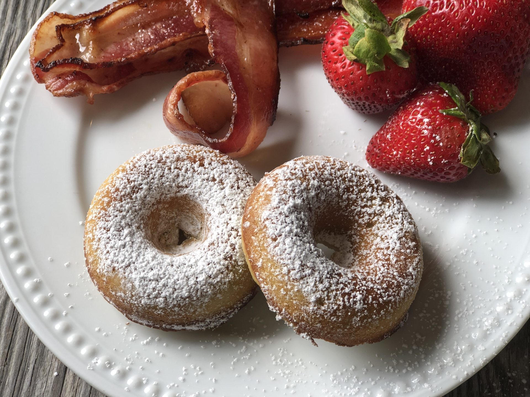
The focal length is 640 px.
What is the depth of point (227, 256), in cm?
23.6
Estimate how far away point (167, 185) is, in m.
0.247
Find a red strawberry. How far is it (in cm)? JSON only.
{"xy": [433, 137], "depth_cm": 24.7}
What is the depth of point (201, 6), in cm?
27.3
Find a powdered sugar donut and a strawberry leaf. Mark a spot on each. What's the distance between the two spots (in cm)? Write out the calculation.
Powdered sugar donut: pixel (354, 262), depth ~ 23.9 cm
Strawberry leaf: pixel (475, 134), depth ~ 24.3 cm
Gap in the image plane ~ 6.7 cm
Depth gap = 24.3 - 23.9 = 0.4 cm
Distance = sqrt(gap in the image plane**2 + depth gap**2) = sqrt(6.7**2 + 0.4**2) = 6.7 cm
